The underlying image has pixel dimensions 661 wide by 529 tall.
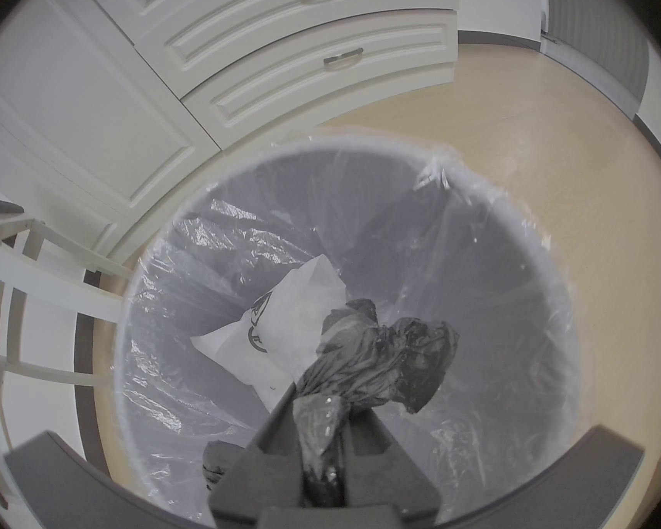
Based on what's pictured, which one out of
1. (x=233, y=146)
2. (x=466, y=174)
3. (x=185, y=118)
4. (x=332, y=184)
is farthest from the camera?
(x=233, y=146)

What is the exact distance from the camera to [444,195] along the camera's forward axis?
2.93 inches

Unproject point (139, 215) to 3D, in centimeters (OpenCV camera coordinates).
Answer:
(-63.2, -17.4, 49.1)

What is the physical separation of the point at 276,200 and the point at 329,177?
37mm

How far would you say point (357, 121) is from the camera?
49.3 cm

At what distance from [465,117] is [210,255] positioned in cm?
65.3

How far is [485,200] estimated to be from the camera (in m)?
0.06

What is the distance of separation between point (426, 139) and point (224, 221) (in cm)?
48.1

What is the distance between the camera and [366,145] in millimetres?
85

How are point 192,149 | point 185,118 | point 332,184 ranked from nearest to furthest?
point 332,184, point 185,118, point 192,149

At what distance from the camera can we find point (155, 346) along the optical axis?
0.339 ft

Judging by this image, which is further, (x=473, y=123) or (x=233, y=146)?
(x=233, y=146)

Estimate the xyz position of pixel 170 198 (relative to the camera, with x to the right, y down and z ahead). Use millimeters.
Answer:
(-515, -221, 520)

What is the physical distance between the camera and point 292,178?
4.26 inches

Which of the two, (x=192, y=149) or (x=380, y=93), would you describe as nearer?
(x=192, y=149)

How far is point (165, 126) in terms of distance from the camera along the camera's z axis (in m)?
0.34

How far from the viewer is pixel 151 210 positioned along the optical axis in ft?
1.68

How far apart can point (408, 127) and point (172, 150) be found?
0.62 m

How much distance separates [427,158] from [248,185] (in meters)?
0.10

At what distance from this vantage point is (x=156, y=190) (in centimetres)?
46.5

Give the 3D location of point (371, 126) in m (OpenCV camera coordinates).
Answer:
(0.111, -0.367, 0.469)

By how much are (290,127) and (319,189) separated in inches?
21.58

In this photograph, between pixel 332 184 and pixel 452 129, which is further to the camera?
pixel 452 129
